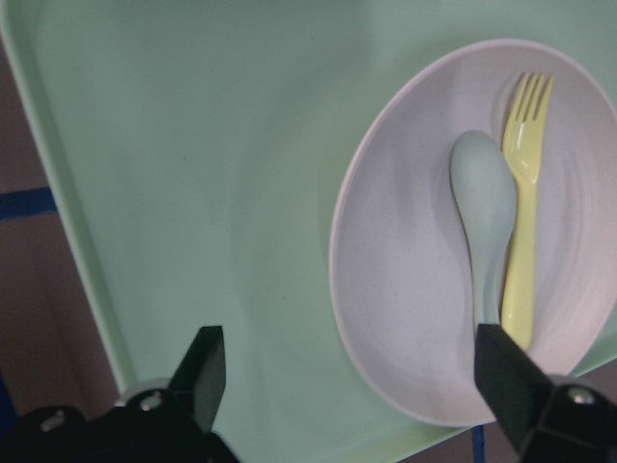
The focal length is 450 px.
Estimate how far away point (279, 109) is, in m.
0.209
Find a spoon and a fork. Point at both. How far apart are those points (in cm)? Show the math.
Spoon: pixel (480, 177), depth ≈ 23.2 cm
Fork: pixel (522, 147), depth ≈ 24.2 cm
Offset in the image plane ≈ 3.2 cm
Depth offset = 24.2 − 23.2 = 1.0 cm
Distance = √(offset in the image plane² + depth offset²) = √(3.2² + 1.0²) = 3.4 cm
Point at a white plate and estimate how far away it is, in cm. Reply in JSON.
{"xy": [399, 259], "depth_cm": 24.3}
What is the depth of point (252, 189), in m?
0.212
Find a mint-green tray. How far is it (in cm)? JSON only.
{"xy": [200, 125], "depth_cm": 19.9}
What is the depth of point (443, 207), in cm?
24.5
